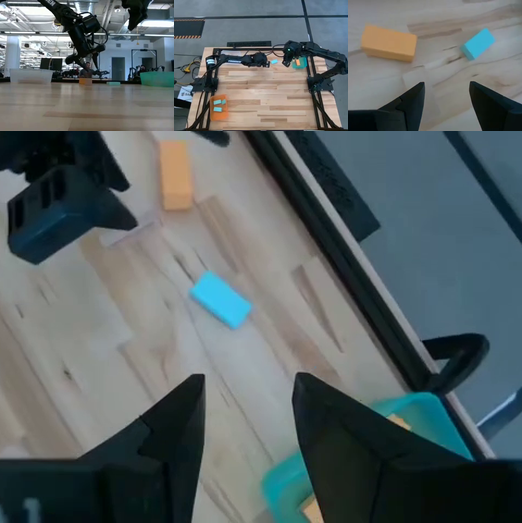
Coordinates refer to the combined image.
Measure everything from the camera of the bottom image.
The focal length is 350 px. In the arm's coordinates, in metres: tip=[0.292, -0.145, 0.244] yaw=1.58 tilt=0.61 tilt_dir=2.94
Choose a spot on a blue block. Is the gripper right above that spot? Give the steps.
Blue block: pixel (221, 299)
Where the gripper would land: (191, 406)
Gap right in the picture ≈ 0.028 m
Gap up in the picture ≈ 0.107 m
Picture right, in the arm's axes = (cos(yaw), sin(yaw)) = (cos(1.58), sin(1.58)) = (-0.009, 1.000)
Picture up, in the arm's axes = (-sin(yaw), cos(yaw)) = (-1.000, -0.009)
Move = gap right × picture right + gap up × picture up = 0.028 × (-0.009, 1.000) + 0.107 × (-1.000, -0.009) = (-0.107, 0.027) m
New position = tip + move = (0.292, -0.145) + (-0.107, 0.027) = (0.185, -0.118) m
Length of the move = √((-0.107)² + 0.027²) = 0.110 m
Lined up (within 0.02 m)? 0.110 ≥ 0.02, so no
